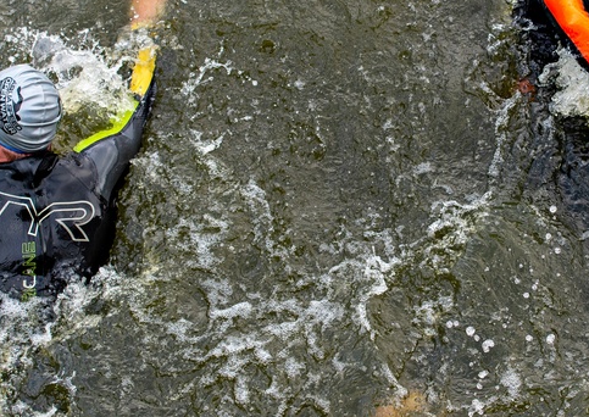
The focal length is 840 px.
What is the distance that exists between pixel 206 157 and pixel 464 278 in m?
1.85

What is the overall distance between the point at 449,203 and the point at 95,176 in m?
2.21

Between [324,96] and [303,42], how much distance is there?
493mm

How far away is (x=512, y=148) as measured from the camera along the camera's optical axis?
5534mm

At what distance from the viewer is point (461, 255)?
5205mm

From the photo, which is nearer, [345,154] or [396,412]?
[396,412]

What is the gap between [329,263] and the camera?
5.21 metres

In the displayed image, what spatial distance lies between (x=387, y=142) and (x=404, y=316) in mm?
1248

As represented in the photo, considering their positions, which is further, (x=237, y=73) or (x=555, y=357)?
(x=237, y=73)

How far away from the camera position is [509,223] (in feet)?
17.4

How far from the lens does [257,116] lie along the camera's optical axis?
5.78 meters

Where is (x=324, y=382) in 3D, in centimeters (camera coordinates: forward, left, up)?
(485, -18, -98)

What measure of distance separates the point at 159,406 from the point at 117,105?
204 centimetres

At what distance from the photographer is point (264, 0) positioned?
6183 mm

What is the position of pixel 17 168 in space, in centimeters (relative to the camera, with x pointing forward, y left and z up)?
(476, 153, 22)

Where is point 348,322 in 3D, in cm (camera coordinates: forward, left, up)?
(500, -32, -67)

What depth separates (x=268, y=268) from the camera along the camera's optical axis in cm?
521

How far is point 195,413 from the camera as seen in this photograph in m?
4.80

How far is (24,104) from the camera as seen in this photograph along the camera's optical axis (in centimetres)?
463

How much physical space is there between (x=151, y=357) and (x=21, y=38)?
8.77 ft
